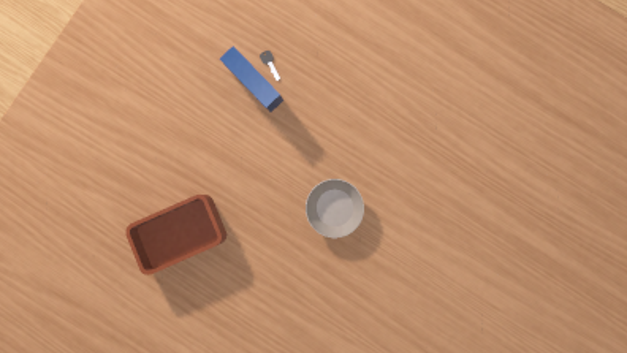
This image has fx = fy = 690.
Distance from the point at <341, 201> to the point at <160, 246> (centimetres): 26.7 cm
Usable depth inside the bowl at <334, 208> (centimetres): 2.0 cm
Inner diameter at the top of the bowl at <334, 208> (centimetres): 8.0 cm
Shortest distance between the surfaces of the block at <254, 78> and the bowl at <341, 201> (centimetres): 12.6 cm
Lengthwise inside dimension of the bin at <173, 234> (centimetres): 11.1 cm
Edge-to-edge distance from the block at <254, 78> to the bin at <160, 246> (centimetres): 14.9 cm
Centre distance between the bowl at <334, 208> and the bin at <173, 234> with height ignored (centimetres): 22.5 cm
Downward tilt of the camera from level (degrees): 87°
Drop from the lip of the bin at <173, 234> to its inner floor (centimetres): 3.9 cm
